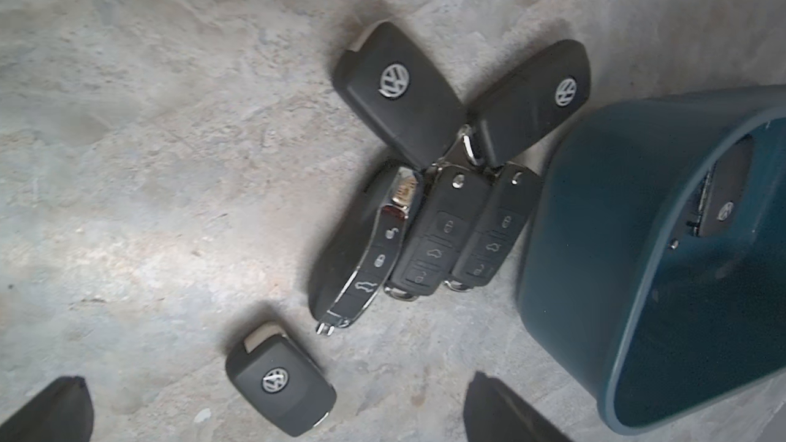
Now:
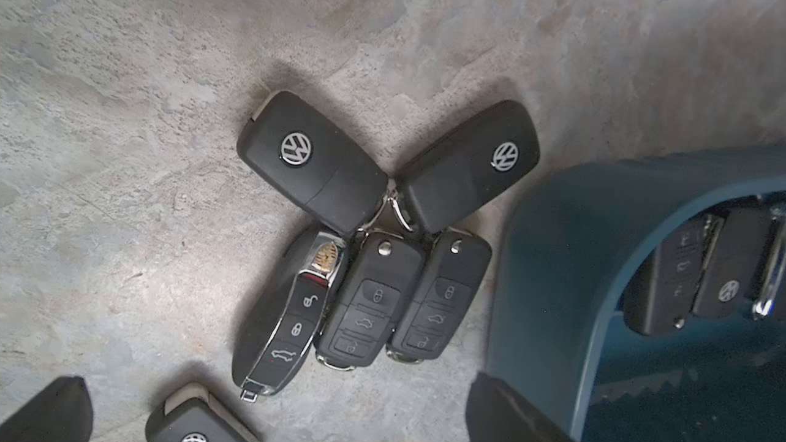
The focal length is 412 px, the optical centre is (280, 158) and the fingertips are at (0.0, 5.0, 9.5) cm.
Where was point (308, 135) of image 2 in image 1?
[406, 67]
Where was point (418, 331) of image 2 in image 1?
[476, 260]
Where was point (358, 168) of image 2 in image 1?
[444, 102]
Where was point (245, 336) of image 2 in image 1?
[325, 272]
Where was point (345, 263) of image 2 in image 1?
[420, 196]
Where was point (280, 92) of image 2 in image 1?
[382, 23]
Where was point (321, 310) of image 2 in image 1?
[399, 242]
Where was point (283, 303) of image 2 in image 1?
[368, 236]
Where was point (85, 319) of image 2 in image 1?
[168, 262]
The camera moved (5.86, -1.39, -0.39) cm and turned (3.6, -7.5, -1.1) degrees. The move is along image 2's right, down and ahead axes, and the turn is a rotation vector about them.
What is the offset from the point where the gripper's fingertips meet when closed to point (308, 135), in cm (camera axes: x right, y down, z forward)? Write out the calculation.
Match in image 1: (406, 67)
Lens distortion: small
Without the rotation = (406, 67) rotated by (-3.6, 7.5, 1.1) degrees = (467, 93)
Parallax in x = 467 - 308 = 159 px
Pixels from centre = 467 - 280 = 187 px
Depth = (focal length * move right - pixels from centre * move ahead) / parallax = (412 * 5.86 - 187 * (-0.39)) / 159 = (2414.32 - (-72.93)) / 159 = 2487.25 / 159 = 15.6 cm
Right of the camera = (x - centre x) * depth / focal length = (308 - 280) * 15.6 / 412 = 1.1 cm
Down from the camera = (y - centre y) * depth / focal length = (135 - 158) * 15.6 / 412 = -0.9 cm
From the fingertips = (right, down, depth) - fingertips = (1.1, -0.9, 15.6) - (0.0, 5.0, 9.5) = (1.1, -5.9, 6.1) cm
Is that point where the fingertips would close? no
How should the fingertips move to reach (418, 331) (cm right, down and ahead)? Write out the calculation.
Match in image 1: (476, 260)
Lens distortion: small
Without the rotation = (476, 260) rotated by (-3.6, 7.5, 1.1) degrees = (549, 302)
Parallax in x = 549 - 418 = 131 px
Pixels from centre = 549 - 280 = 269 px
Depth = (focal length * move right - pixels from centre * move ahead) / parallax = (412 * 5.86 - 269 * (-0.39)) / 131 = (2414.32 - (-104.91)) / 131 = 2519.23 / 131 = 19.2 cm
Right of the camera: about 6.5 cm
Down from the camera: about 7.6 cm
From the fingertips = (right, down, depth) - fingertips = (6.5, 7.6, 19.2) - (0.0, 5.0, 9.5) = (6.5, 2.6, 9.7) cm
Is that point where the fingertips would close? no
